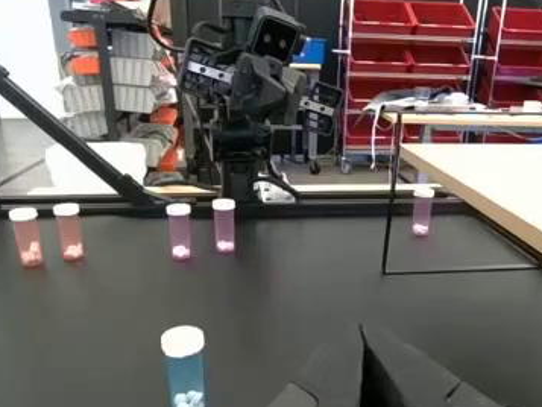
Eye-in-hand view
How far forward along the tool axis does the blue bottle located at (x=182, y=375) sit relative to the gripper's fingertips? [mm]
170mm

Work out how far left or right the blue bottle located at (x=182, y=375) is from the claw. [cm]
9.1cm to the left

